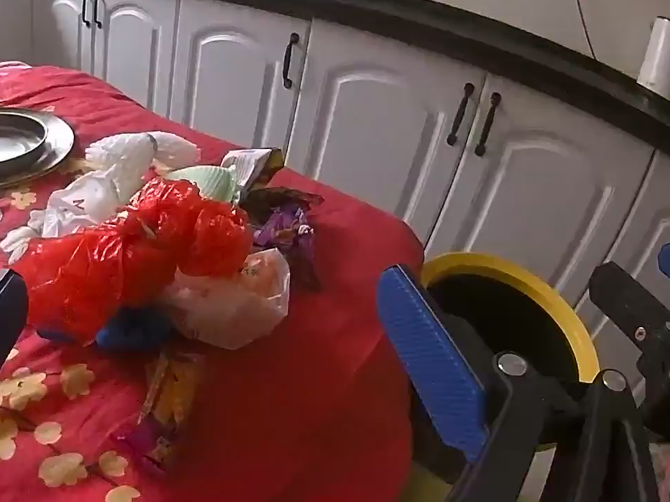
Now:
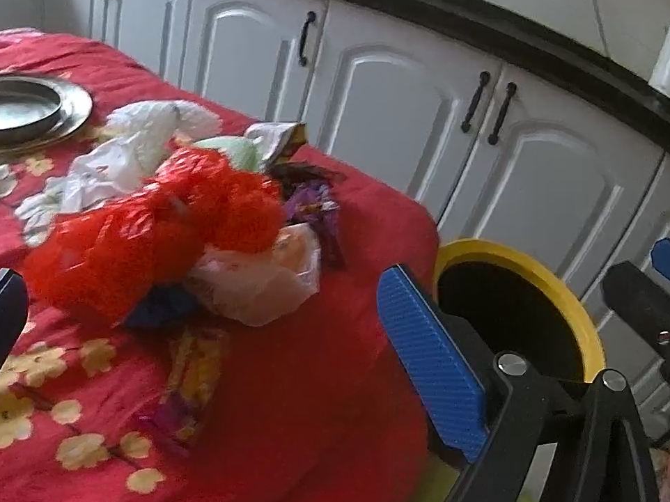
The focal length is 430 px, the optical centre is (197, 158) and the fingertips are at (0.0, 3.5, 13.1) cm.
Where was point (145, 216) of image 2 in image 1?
[115, 241]
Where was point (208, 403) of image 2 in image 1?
[182, 424]
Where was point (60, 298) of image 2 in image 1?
[39, 317]
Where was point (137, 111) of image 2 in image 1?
[112, 145]
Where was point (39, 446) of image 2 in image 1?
[22, 465]
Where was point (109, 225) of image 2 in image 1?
[81, 248]
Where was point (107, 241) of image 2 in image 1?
[79, 262]
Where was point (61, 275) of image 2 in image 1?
[38, 293]
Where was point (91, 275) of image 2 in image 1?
[65, 304]
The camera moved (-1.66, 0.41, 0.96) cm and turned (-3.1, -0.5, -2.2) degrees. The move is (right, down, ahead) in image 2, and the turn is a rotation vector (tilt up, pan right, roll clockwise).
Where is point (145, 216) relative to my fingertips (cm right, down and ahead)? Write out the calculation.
Match in image 1: (115, 241)
Lens distortion: too large to triangulate
Depth by eye ≈ 21.0 cm
Right of the camera = (x − centre x) × depth ÷ focal length = (145 − 197) × 21.0 ÷ 430 = -2.5 cm
Down from the camera = (y − centre y) × depth ÷ focal length = (216 − 158) × 21.0 ÷ 430 = 2.8 cm
Offset = (right, down, depth) − fingertips = (-2.5, 2.8, 21.0) − (0.0, 3.5, 13.1) = (-2.5, -0.7, 7.9) cm
Is that point where the fingertips would close? no
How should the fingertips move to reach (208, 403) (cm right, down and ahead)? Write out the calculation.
Match in image 1: (182, 424)
Lens distortion: too large to triangulate
Depth by eye ≈ 19.2 cm
Right of the camera ≈ 0.6 cm
Down from the camera ≈ 12.4 cm
Offset = (right, down, depth) − fingertips = (0.6, 12.4, 19.2) − (0.0, 3.5, 13.1) = (0.6, 8.9, 6.1) cm
Is that point where the fingertips would close? no
